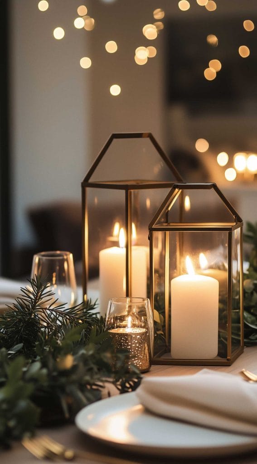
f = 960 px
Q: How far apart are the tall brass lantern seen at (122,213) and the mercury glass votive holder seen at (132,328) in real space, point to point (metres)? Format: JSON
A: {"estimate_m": 0.25}
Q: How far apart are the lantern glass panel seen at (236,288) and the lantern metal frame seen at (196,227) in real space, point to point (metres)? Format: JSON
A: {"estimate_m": 0.13}
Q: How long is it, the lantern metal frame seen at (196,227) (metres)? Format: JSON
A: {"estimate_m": 0.26}
